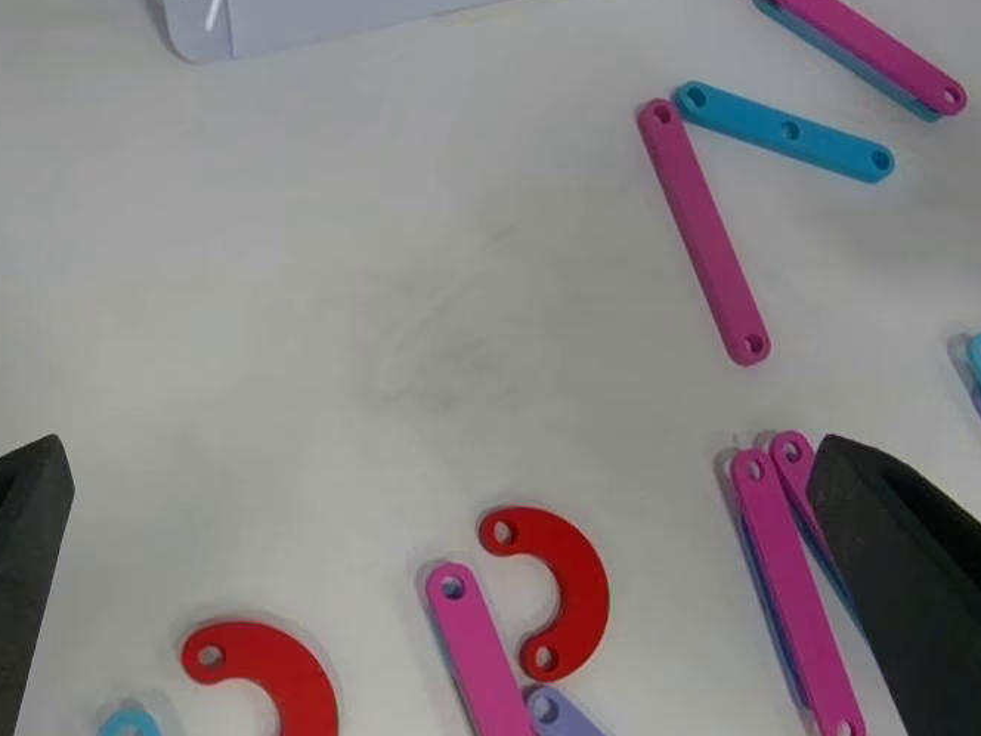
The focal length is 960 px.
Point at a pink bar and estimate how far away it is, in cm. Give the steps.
Position in the image: (658, 121)
Edges: (651, 103), (755, 362)
Apparent span = sqrt((755 - 651)^2 + (362 - 103)^2) = 279 px
Physical span ≈ 13.0 cm
Distance = focal length * physical span / apparent span = 960 * 13.0 / 279 = 44.7 cm
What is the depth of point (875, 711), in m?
0.402
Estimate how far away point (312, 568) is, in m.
0.355
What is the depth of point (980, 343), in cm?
44.7
